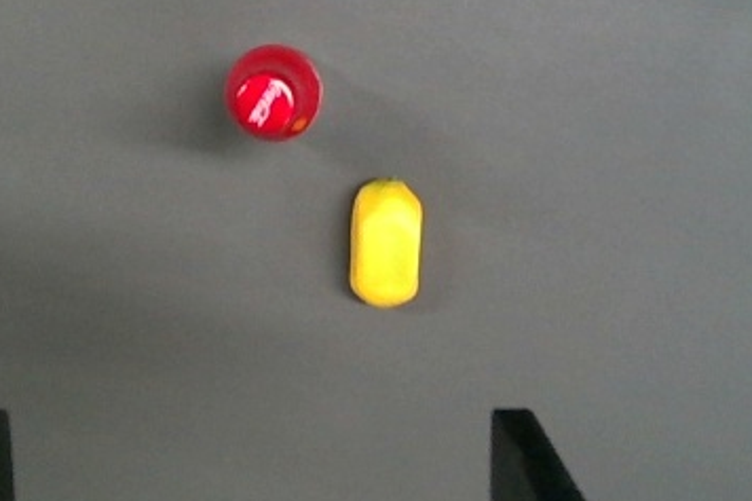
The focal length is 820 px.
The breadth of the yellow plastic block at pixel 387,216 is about four centimetres.
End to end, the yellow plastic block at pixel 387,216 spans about eight centimetres.
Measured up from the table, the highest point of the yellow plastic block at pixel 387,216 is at four centimetres.
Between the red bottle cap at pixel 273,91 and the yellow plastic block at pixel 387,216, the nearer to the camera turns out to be the red bottle cap.
